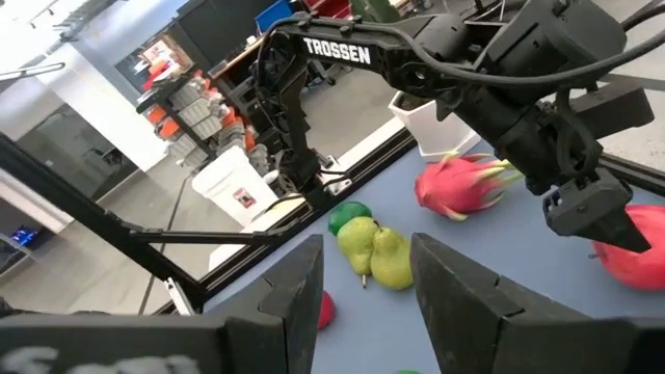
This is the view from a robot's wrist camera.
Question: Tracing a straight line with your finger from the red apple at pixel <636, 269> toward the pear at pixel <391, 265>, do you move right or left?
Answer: Left

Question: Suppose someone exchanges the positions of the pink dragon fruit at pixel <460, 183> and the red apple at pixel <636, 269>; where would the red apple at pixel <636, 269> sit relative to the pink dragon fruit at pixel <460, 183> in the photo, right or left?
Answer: Left

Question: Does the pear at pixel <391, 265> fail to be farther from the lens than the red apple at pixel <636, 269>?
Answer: No

